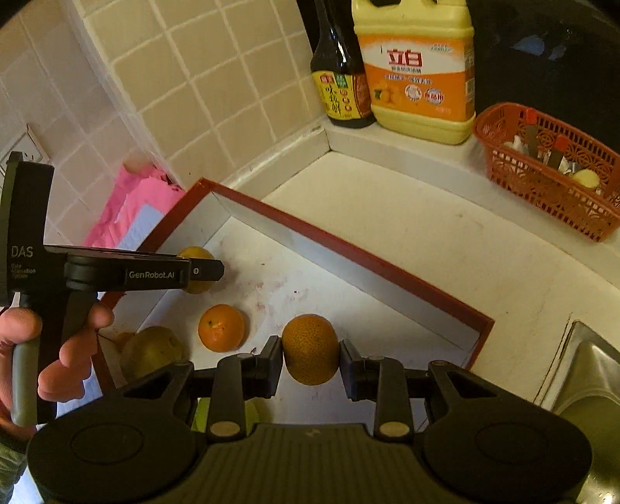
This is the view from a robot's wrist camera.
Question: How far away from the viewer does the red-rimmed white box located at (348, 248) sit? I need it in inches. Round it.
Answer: approx. 7 in

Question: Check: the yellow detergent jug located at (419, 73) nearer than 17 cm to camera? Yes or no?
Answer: no

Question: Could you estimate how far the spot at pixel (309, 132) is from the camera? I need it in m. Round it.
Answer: approx. 0.43 m

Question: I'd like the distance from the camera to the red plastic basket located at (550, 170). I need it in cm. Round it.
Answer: approx. 19 cm

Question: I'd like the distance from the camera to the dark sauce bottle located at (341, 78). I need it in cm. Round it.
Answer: approx. 33 cm

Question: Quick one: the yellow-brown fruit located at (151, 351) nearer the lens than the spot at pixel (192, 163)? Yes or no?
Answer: yes

